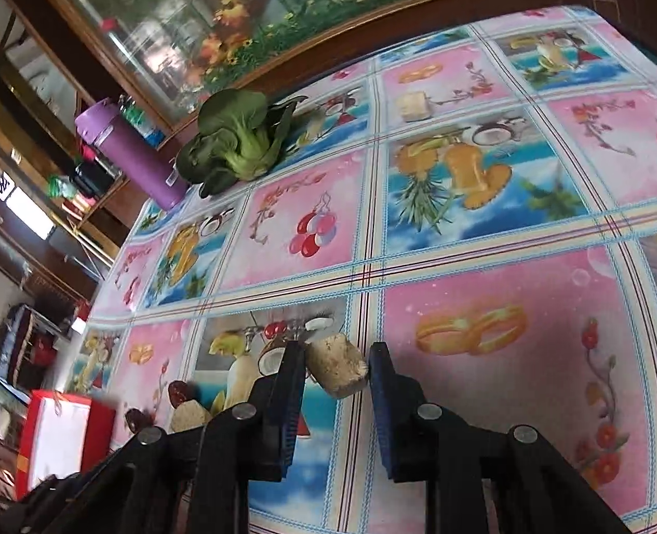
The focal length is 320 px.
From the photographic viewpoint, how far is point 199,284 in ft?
0.910

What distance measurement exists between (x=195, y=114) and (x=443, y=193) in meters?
1.323

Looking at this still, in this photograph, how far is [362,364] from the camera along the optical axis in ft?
0.378

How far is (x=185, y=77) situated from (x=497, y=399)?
1486 millimetres

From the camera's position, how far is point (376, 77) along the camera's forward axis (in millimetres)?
338

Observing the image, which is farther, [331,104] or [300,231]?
[331,104]

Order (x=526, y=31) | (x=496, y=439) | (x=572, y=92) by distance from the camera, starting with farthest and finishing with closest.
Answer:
(x=526, y=31) → (x=572, y=92) → (x=496, y=439)

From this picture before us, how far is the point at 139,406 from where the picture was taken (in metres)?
0.226

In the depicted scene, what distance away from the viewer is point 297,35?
96.1 centimetres

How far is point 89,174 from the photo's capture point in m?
1.310

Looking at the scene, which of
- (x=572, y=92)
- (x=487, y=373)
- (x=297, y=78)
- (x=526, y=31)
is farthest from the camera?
(x=297, y=78)

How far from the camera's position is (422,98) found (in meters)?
0.240

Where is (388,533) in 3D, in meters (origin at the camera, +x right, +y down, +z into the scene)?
(0.024, 0.112, 0.098)

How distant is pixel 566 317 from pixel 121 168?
549mm

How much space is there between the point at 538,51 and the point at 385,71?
188 millimetres

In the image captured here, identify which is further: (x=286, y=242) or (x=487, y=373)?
(x=286, y=242)

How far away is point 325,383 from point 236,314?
13.1cm

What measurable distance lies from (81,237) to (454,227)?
2.287m

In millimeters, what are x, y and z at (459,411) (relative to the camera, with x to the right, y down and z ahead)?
(55, 61, 117)

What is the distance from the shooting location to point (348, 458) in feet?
0.420

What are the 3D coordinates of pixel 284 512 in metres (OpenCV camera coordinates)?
(-0.023, 0.121, 0.123)

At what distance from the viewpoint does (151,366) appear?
0.247 m

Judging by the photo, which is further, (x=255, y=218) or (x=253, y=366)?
(x=255, y=218)
